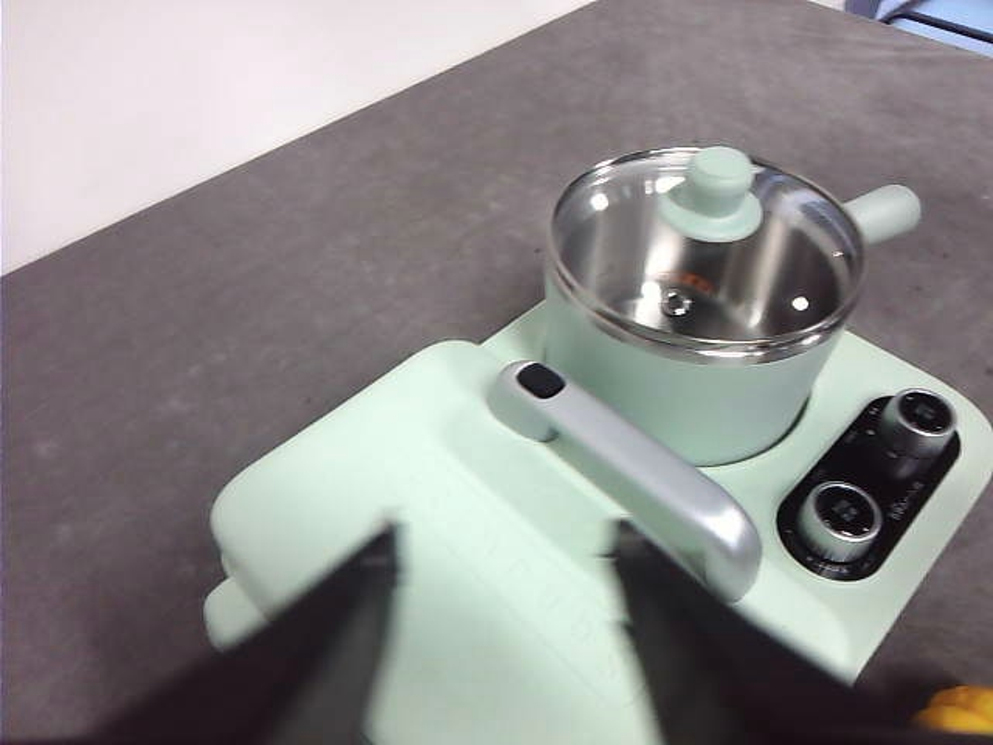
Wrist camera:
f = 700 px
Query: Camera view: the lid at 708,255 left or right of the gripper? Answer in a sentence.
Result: With the gripper as reference, the lid at 708,255 sits to the right.
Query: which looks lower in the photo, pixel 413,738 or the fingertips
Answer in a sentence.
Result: In the photo, pixel 413,738 appears lower than the fingertips.
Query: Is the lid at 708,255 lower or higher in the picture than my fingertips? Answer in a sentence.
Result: The lid at 708,255 is higher in the picture.
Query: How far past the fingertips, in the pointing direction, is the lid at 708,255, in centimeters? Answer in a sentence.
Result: Projected onto the approach axis, the distance from the fingertips to the lid at 708,255 comes to 24 cm.
